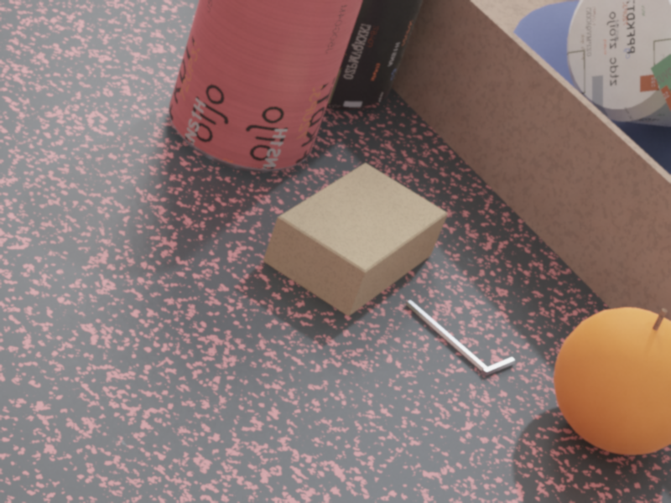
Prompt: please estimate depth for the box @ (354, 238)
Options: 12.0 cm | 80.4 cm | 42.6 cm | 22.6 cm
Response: 80.4 cm

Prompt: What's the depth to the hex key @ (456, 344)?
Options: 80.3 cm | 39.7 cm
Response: 80.3 cm

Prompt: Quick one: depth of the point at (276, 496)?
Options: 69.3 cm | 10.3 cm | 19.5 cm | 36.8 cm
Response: 69.3 cm

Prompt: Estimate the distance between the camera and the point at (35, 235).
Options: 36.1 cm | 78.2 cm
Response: 78.2 cm

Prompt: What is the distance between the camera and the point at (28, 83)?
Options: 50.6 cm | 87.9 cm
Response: 87.9 cm

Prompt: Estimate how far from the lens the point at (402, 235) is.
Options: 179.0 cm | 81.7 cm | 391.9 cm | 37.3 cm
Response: 81.7 cm

